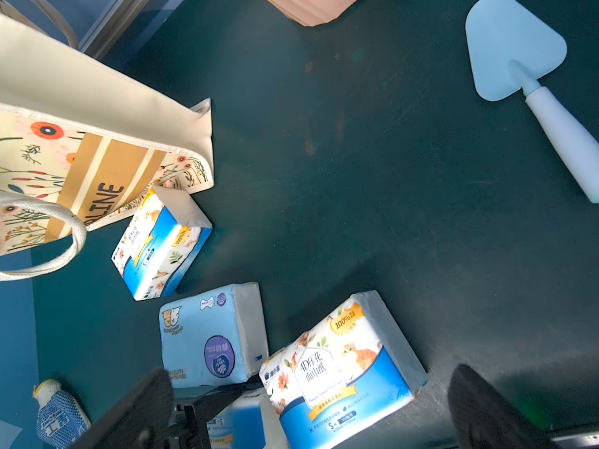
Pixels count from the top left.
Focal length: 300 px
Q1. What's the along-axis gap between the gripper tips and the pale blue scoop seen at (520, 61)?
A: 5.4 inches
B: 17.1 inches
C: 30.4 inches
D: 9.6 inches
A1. D

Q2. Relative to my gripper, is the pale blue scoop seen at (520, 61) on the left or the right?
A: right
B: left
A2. A

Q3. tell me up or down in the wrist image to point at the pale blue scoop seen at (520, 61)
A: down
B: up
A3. B

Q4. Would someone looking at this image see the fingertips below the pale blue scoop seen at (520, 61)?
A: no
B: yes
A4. B

